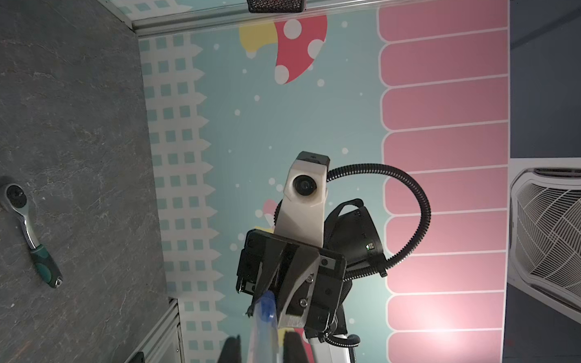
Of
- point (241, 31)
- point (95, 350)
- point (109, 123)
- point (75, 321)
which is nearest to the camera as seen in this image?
point (75, 321)

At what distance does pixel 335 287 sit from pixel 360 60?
0.633 metres

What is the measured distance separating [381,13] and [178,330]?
0.995 metres

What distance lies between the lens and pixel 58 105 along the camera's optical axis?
0.411 metres

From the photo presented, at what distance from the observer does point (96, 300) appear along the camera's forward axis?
0.448m

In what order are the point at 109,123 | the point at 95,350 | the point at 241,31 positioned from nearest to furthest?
1. the point at 95,350
2. the point at 109,123
3. the point at 241,31

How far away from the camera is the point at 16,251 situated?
12.40 inches

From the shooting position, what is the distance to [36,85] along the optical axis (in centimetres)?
37.4

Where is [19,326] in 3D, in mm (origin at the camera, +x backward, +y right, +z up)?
(-308, -357, -179)

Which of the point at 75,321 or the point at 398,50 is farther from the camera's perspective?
the point at 398,50

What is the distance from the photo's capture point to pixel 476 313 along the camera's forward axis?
0.787 metres

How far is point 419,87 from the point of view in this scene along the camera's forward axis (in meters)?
0.761

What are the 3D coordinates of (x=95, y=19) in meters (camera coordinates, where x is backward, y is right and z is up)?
(-0.527, -0.396, 0.306)

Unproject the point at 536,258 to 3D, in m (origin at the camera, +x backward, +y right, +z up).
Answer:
(-2.087, 1.691, -0.511)

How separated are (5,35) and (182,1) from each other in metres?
0.415

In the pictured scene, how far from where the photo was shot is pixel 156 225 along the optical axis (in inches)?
27.69

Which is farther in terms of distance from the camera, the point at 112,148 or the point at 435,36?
the point at 435,36

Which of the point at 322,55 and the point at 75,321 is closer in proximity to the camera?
the point at 75,321

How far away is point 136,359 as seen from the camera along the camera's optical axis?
21.15 inches

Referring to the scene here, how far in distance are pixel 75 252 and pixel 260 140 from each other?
49.2 centimetres

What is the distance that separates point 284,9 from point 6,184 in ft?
1.445

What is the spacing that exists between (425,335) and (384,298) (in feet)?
0.489

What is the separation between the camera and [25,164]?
1.120ft
